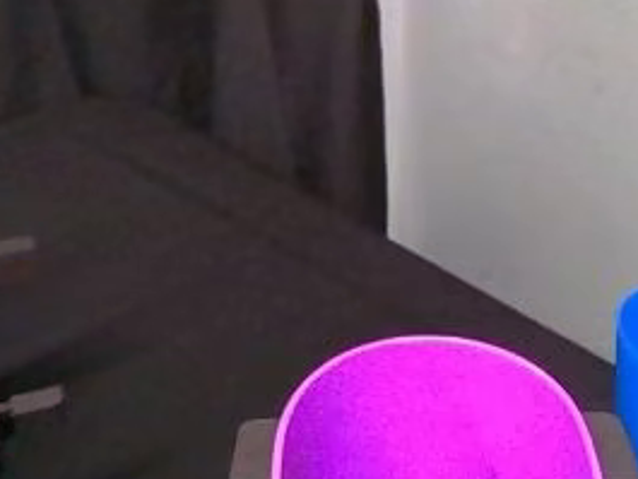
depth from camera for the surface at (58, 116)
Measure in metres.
Close to 0.833 metres.
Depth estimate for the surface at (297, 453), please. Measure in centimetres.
Roughly 16.2 centimetres.
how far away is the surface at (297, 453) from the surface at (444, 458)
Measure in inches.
Around 1.1 inches, point to point.
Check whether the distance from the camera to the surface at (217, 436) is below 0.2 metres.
No.
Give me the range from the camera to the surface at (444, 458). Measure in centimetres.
Looks like 17.2 centimetres.
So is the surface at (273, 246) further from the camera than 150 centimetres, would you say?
No.
